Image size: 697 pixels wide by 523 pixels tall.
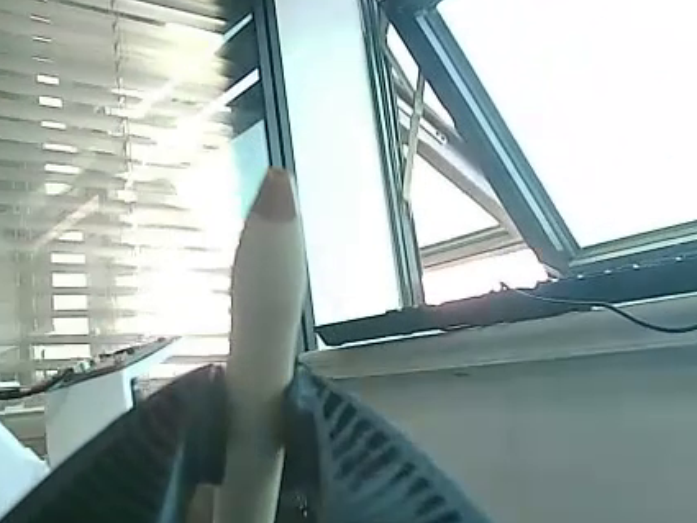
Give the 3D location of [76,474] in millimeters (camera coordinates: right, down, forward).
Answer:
(-36, 28, 96)

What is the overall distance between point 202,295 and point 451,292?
26.80 inches

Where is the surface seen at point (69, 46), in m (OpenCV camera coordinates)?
(-0.290, -0.224, 0.751)

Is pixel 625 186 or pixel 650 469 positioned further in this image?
pixel 625 186

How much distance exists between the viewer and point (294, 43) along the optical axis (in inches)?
36.32

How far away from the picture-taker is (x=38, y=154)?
0.707m

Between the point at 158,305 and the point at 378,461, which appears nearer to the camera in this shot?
the point at 378,461

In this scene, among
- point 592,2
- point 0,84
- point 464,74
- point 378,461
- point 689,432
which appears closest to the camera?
point 378,461

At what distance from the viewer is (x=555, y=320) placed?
530 mm

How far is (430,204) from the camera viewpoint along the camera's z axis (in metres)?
1.347

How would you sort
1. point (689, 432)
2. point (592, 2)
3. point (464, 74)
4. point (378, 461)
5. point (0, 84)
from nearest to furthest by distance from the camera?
point (378, 461), point (689, 432), point (0, 84), point (592, 2), point (464, 74)

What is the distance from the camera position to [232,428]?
12.2 cm

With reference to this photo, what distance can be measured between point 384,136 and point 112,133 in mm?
373

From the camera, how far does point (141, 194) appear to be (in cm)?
76.9

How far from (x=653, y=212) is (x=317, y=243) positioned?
1.381 feet

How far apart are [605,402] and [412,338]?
16.7 centimetres

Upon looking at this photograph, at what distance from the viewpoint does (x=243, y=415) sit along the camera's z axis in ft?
0.398

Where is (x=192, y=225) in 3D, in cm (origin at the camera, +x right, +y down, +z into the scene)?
(-17.1, -4.0, 80.0)

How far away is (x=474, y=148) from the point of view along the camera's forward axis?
1.053 m

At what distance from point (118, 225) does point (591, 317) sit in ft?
1.543

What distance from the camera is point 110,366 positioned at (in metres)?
0.248

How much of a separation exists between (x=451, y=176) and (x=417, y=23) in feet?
0.946
